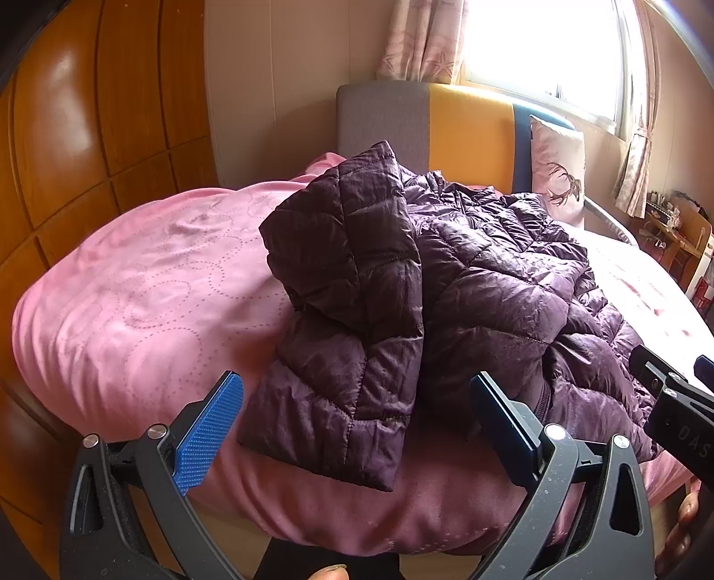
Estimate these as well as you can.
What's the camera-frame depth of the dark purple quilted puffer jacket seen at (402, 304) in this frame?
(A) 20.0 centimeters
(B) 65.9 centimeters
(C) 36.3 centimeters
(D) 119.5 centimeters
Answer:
A
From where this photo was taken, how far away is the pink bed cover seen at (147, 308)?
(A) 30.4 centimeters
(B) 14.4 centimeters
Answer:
A
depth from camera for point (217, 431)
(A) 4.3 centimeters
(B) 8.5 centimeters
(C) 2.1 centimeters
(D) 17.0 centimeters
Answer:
B
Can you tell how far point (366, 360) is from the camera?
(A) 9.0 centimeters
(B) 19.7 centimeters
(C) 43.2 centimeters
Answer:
B
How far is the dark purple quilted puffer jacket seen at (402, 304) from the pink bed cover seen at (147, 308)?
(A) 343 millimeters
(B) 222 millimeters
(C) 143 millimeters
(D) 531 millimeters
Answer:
A
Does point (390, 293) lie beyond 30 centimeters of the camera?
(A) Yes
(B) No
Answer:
B
